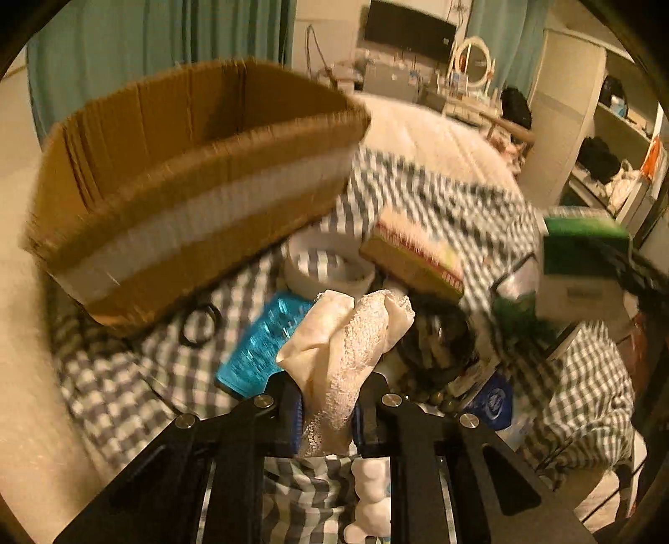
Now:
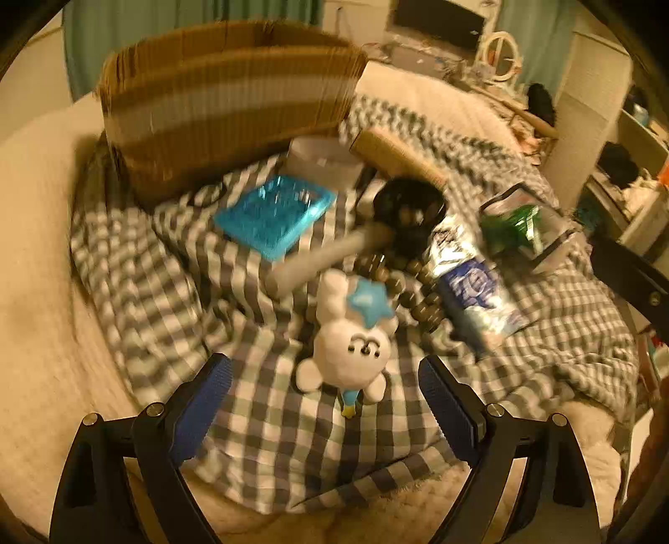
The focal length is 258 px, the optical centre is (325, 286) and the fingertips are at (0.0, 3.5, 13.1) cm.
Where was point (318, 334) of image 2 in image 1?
[361, 509]
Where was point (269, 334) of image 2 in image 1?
[316, 512]
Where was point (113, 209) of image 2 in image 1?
[97, 357]
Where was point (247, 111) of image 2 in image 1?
[231, 225]
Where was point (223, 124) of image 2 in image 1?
[202, 247]
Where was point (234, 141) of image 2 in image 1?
[219, 259]
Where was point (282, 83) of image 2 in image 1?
[272, 178]
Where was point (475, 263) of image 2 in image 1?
[495, 381]
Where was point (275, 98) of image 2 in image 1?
[265, 200]
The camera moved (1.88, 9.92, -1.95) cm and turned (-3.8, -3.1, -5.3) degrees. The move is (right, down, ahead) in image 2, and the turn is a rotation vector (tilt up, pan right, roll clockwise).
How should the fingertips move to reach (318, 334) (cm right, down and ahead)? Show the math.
Same point in image 1: (361, 509)
Lens distortion: too large to triangulate
Depth ≈ 13.0 cm
Right of the camera = (x − centre x) × depth ÷ focal length = (318 − 325) × 13.0 ÷ 258 = -0.4 cm
Down from the camera = (y − centre y) × depth ÷ focal length = (334 − 286) × 13.0 ÷ 258 = 2.4 cm
Offset = (right, down, depth) − fingertips = (-0.4, 2.4, 13.0) − (0.0, 3.5, 13.1) = (-0.4, -1.1, -0.1) cm
Between the fingers? maybe
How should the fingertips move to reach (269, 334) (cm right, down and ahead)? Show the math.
Same point in image 1: (316, 512)
Lens distortion: too large to triangulate
Depth ≈ 14.9 cm
Right of the camera = (x − centre x) × depth ÷ focal length = (269 − 325) × 14.9 ÷ 258 = -3.2 cm
Down from the camera = (y − centre y) × depth ÷ focal length = (334 − 286) × 14.9 ÷ 258 = 2.8 cm
Offset = (right, down, depth) − fingertips = (-3.2, 2.8, 14.9) − (0.0, 3.5, 13.1) = (-3.2, -0.7, 1.8) cm
Between the fingers? no
